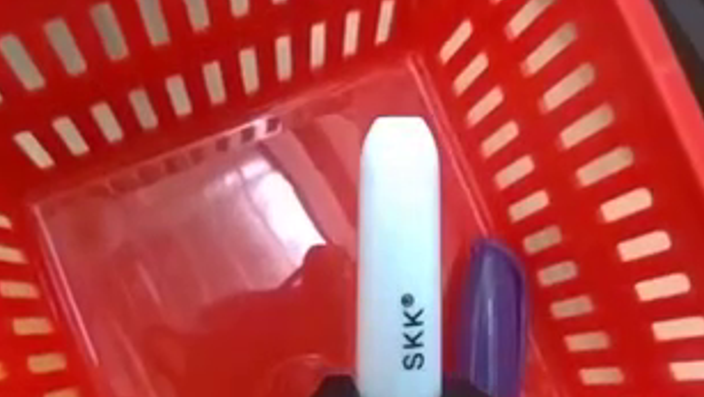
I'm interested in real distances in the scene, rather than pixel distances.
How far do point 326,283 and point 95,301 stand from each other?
0.149ft

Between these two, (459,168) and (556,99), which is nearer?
(556,99)

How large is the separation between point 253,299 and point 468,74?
0.197 ft

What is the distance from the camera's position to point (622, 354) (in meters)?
0.131

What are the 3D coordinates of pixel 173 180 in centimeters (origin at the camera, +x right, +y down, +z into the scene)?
(-3.6, -0.3, 14.8)

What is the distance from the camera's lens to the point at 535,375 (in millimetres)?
148

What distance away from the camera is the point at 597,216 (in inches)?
4.94

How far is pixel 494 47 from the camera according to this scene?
0.448ft

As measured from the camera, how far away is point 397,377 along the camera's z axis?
0.301 ft

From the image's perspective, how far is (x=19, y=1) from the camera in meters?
0.101

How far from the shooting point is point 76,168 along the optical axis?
14.4 cm

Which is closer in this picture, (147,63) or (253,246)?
(147,63)

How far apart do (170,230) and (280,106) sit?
0.110 ft

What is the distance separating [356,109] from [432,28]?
0.022 m

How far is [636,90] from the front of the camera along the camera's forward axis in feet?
0.356

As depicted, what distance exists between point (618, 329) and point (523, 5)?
0.187 feet

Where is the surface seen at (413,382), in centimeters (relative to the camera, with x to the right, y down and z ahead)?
(0.8, 2.3, 9.2)

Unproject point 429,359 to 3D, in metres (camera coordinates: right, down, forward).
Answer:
(0.010, 0.020, 0.094)

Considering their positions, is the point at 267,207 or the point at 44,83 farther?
the point at 267,207

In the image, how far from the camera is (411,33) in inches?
6.02

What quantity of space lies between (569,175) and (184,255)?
0.073 m
